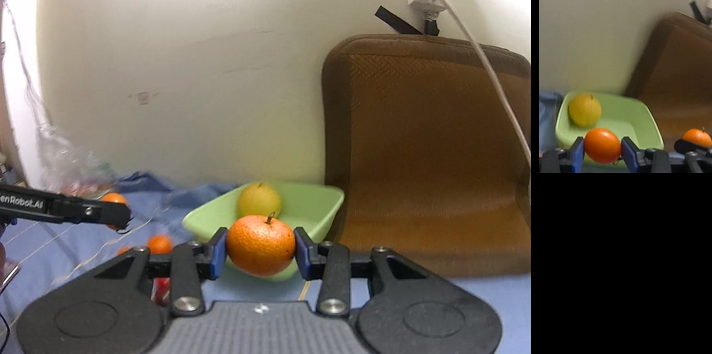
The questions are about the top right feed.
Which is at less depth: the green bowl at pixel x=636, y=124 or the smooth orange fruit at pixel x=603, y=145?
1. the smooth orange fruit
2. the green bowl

1.

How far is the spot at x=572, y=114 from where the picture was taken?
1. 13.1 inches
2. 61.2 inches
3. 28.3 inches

1.

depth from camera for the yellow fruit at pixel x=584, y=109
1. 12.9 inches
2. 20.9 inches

1.

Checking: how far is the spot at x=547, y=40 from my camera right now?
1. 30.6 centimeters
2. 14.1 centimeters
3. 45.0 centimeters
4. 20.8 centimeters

1.

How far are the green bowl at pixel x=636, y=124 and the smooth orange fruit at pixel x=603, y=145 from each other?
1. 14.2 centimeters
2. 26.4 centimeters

2.

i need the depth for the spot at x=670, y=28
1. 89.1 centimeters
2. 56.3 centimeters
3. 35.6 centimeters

3.

